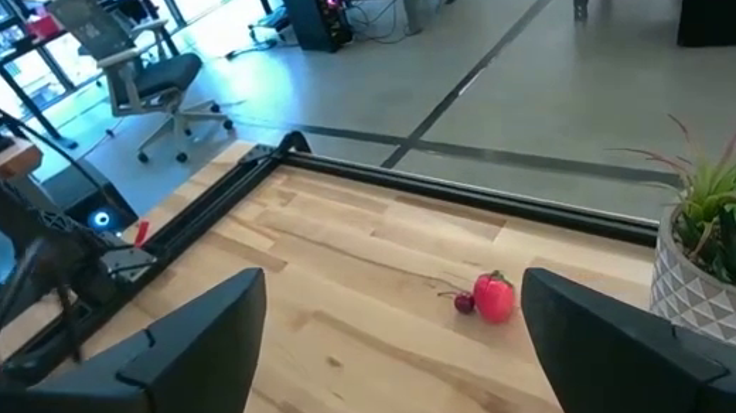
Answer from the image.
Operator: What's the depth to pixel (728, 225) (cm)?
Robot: Measured from the camera, pixel (728, 225) is 32.0 centimeters away.
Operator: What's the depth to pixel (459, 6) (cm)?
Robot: Measured from the camera, pixel (459, 6) is 388.7 centimeters away.
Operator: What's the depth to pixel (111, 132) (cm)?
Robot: Measured from the camera, pixel (111, 132) is 391.3 centimeters away.
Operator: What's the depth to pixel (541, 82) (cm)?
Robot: Measured from the camera, pixel (541, 82) is 261.4 centimeters away.
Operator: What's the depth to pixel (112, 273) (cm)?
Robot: Measured from the camera, pixel (112, 273) is 68.3 centimeters away.
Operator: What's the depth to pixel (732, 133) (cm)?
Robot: Measured from the camera, pixel (732, 133) is 190.6 centimeters away.
